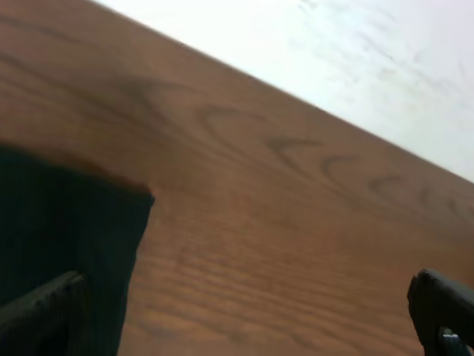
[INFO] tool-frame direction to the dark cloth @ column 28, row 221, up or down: down
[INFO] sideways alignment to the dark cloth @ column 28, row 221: left: 18 centimetres
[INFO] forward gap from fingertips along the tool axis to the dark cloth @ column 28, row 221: 15 centimetres
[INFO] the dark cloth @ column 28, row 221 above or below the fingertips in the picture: above
